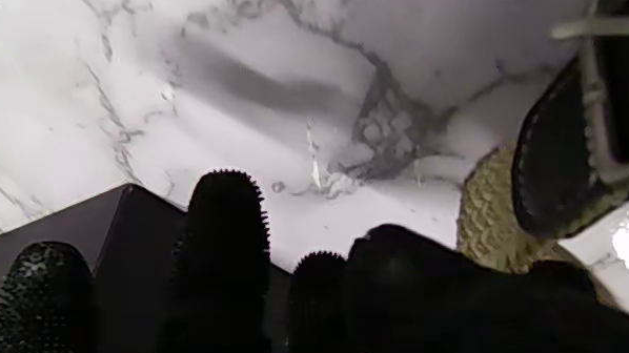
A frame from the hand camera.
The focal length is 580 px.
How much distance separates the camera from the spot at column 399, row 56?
13.4 centimeters, roughly.
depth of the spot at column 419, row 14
It's roughly 12.2 centimeters from the lens.
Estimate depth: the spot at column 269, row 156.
Close to 18.1 centimeters.
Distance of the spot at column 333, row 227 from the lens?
I'd estimate 21.5 centimeters.
